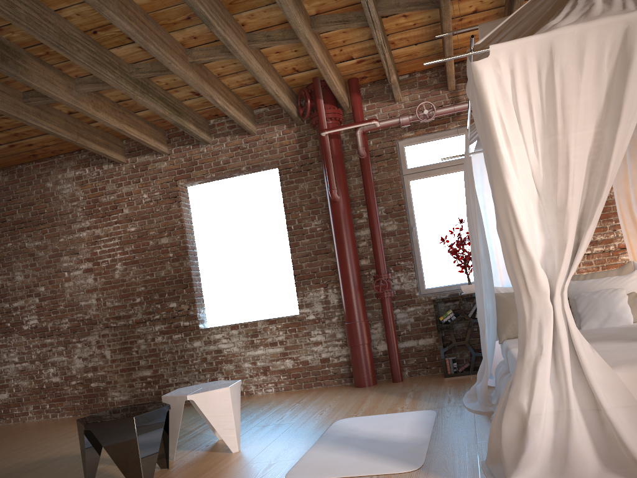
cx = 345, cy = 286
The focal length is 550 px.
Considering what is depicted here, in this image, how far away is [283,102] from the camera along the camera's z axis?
18.9 ft

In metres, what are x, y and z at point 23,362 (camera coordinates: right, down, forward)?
(-4.26, 1.01, 7.27)

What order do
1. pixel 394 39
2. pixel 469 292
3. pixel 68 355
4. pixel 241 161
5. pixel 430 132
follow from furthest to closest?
pixel 68 355 → pixel 241 161 → pixel 430 132 → pixel 469 292 → pixel 394 39

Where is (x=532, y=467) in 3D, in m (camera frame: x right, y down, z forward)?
(0.86, 0.83, 2.52)

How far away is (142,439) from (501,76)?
2.91 meters

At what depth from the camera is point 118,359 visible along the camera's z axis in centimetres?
697

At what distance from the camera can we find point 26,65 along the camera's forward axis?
4.62m

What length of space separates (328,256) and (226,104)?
1.99 meters

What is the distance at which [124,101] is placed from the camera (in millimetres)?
5843

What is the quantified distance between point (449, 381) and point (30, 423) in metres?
5.39

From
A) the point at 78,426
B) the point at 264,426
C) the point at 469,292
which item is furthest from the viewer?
the point at 469,292

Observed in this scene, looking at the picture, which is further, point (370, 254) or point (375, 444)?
point (370, 254)

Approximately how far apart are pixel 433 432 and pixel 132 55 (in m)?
4.17

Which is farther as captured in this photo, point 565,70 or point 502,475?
point 502,475

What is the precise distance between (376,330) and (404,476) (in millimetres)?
3304

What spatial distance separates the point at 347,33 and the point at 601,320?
3379 millimetres

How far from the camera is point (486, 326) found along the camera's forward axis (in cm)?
410

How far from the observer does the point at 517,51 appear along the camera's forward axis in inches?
101

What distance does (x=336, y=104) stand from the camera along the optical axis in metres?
6.11

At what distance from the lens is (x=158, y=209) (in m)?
6.82

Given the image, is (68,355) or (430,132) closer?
(430,132)

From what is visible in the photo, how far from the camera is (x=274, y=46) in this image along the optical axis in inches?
202

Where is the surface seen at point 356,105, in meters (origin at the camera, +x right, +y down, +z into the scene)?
(0.10, -1.99, 6.03)
